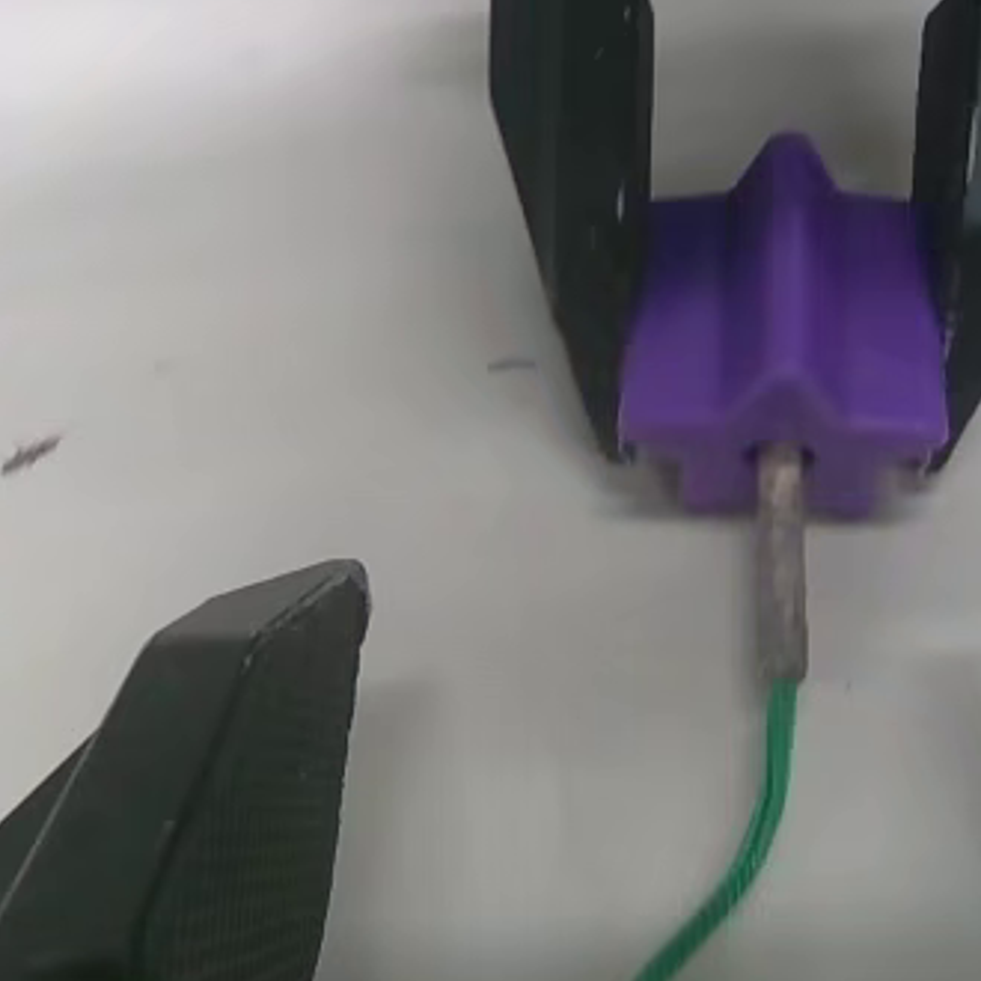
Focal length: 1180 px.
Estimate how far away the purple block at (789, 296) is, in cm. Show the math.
Real span ≈ 3.1 cm
Edge pixels: (783, 442), (796, 136)
Apparent span = √((796 − 783)² + (442 − 136)²) = 306 px
Distance from the camera = focal length × real span / apparent span = 1180 × 3.1 / 306 = 12.0 cm
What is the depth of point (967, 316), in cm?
11.3
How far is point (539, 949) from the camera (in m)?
0.107
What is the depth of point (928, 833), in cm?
10.8
